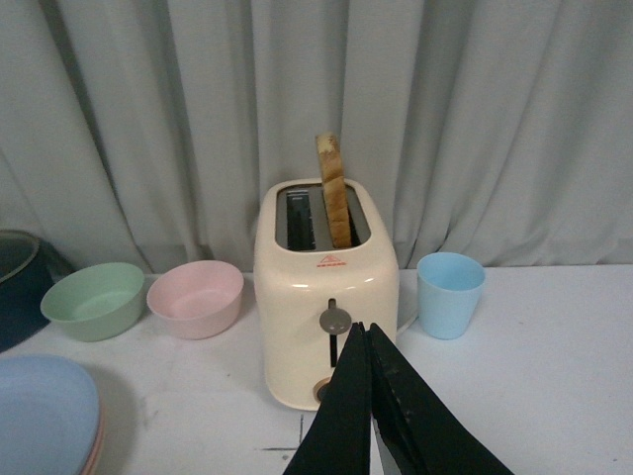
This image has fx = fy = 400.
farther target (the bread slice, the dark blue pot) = The dark blue pot.
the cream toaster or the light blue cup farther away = The light blue cup.
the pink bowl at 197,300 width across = 114 mm.
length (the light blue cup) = 103 mm.
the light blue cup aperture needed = 66 mm.
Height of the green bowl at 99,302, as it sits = 43 mm.
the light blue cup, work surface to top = 82 mm.
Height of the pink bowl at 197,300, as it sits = 44 mm.
